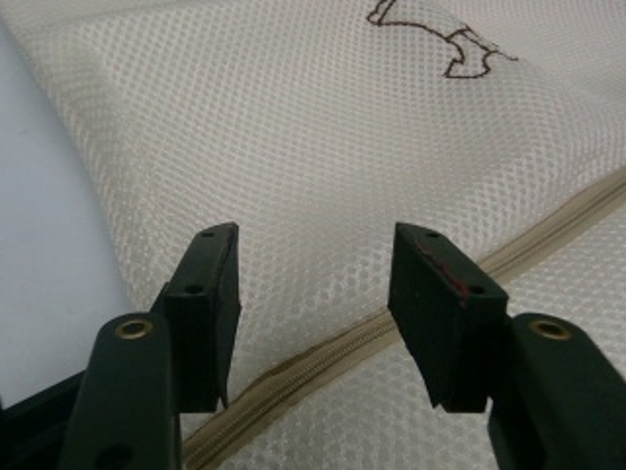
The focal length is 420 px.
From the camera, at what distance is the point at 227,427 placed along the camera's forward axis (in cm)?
10.0

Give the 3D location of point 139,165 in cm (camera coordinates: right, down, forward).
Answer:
(-7.1, -2.8, 16.7)

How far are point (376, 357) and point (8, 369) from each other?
0.111 m

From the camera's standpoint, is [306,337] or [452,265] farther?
[306,337]

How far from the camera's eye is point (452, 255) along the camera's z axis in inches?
3.47

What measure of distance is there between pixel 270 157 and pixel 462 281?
126mm

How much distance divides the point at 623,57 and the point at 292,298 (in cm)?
27.9

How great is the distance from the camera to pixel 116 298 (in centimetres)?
13.5

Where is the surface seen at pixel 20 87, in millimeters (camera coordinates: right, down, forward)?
(-137, -69, 185)

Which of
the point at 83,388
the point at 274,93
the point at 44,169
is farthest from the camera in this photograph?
the point at 274,93

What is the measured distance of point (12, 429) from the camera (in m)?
0.057

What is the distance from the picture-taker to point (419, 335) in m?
0.090

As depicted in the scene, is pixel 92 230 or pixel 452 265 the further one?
pixel 92 230

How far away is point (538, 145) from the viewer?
0.185 meters

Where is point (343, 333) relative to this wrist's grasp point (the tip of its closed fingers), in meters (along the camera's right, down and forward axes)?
(0.009, 0.023, 0.017)

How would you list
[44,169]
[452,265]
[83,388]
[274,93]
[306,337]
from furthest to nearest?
[274,93]
[44,169]
[306,337]
[452,265]
[83,388]

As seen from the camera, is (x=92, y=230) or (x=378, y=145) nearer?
(x=92, y=230)

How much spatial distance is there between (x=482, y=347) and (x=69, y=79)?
0.189 meters

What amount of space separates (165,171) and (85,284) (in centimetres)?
5.7

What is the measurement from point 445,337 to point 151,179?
0.131 metres

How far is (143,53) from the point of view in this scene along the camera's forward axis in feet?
0.612

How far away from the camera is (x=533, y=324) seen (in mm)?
75

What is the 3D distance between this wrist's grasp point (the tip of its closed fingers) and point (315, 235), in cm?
5.1

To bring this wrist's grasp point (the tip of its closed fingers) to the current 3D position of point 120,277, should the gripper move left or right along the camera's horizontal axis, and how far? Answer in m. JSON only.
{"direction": "left", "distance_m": 0.066}

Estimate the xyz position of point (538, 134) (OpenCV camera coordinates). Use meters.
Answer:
(0.095, -0.043, 0.188)

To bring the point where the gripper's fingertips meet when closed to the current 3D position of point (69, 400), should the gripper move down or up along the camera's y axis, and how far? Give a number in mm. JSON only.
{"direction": "down", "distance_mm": 20}

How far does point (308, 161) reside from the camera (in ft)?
0.622
